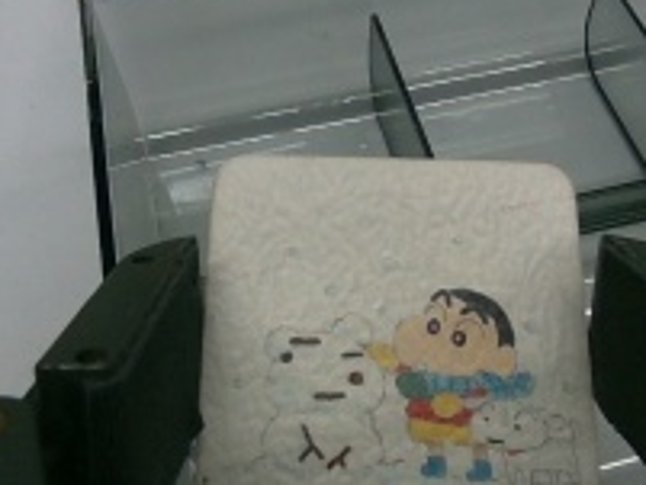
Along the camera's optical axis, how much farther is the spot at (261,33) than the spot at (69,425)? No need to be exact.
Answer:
10 cm
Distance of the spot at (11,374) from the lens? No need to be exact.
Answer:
15 cm
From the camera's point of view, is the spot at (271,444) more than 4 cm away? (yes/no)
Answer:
yes
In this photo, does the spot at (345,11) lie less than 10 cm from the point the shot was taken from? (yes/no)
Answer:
no
